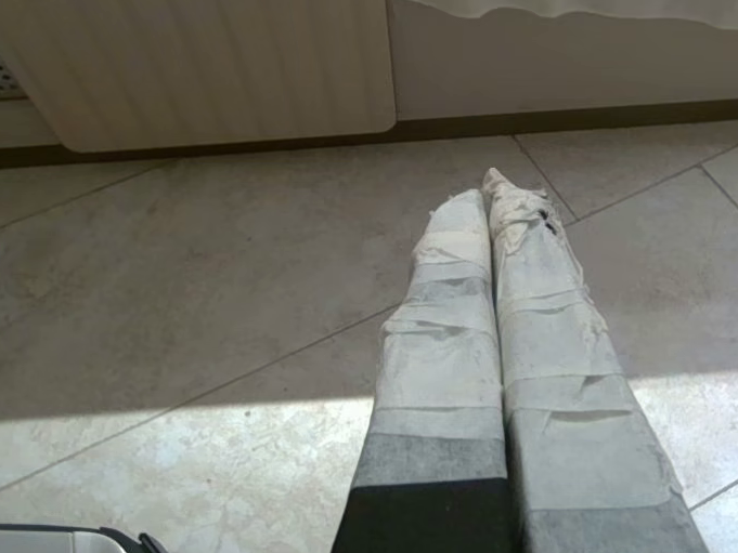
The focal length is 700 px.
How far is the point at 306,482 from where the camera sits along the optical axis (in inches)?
28.34

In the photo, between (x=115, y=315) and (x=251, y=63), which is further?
(x=115, y=315)

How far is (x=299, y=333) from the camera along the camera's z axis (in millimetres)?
805

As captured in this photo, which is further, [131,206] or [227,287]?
[131,206]

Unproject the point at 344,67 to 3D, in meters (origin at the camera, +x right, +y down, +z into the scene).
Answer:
(-0.027, -0.236, 0.786)

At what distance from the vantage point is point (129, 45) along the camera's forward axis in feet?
2.493

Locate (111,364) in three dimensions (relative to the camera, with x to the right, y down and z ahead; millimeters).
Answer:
(-285, 97, 814)

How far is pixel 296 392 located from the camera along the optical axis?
0.770m

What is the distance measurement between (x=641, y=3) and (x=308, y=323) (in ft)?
1.644

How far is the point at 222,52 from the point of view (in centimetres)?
76.5

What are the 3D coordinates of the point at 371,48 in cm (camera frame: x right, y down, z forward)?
(0.3, -25.0, 75.9)

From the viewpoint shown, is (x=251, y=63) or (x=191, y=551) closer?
(x=191, y=551)

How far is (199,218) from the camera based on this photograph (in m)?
0.903

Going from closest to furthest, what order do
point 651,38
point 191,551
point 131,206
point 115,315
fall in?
point 191,551
point 651,38
point 115,315
point 131,206

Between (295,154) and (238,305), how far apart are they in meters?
0.230

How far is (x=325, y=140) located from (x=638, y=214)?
16.45 inches

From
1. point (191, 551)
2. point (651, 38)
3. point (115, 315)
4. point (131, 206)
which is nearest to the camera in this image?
point (191, 551)

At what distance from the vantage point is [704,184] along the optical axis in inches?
33.31

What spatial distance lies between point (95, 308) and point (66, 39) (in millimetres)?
304

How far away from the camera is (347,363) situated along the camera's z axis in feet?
2.556

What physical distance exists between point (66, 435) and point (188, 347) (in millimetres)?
150

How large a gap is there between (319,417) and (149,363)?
0.206 metres

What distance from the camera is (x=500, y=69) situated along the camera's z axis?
80.6 cm
